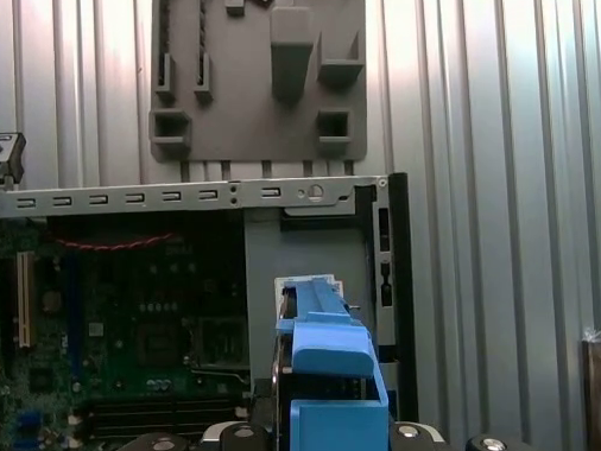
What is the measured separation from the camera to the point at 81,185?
0.450m

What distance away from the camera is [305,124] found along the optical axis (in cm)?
45.2

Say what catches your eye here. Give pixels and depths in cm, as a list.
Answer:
- disk (324, 368): 11.1 cm

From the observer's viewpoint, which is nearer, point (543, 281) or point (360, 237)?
point (360, 237)

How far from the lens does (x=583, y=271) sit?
468 millimetres

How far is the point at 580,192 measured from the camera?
18.47 inches

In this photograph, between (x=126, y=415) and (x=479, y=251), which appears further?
(x=479, y=251)

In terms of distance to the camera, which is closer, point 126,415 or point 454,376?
point 126,415

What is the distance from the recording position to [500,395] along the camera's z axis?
0.462 meters

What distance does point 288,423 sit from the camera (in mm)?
111

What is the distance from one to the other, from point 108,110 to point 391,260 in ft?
1.057

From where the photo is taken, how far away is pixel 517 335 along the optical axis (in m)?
0.464

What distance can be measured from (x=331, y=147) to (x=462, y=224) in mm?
152

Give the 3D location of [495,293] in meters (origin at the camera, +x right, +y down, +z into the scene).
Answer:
(0.191, 0.067, 0.464)

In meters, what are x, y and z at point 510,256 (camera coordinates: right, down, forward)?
(0.206, 0.031, 0.465)

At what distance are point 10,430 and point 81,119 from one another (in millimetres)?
299

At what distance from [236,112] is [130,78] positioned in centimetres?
11.2

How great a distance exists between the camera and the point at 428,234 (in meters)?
0.462
